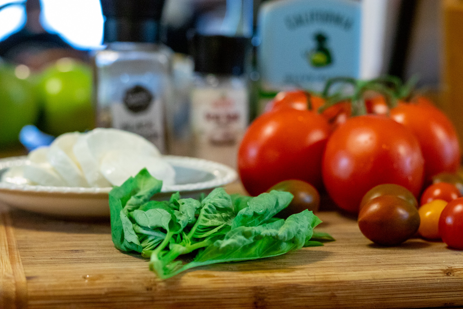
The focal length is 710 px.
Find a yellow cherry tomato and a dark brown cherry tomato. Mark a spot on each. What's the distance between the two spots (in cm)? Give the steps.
Yellow cherry tomato: at (430, 218), depth ≈ 41.0 cm
Dark brown cherry tomato: at (388, 220), depth ≈ 38.5 cm
Gap in the image plane ≈ 3.0 cm
Depth gap = 41.0 - 38.5 = 2.5 cm
Total distance = √(gap in the image plane² + depth gap²) = √(3.0² + 2.5²) = 3.9 cm
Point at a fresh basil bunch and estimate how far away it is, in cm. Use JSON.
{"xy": [205, 226], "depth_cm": 36.4}
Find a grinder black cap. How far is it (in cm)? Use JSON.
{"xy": [220, 54], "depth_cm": 59.5}
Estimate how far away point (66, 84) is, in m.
0.861
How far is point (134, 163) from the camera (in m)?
0.440
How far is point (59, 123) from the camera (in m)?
0.870
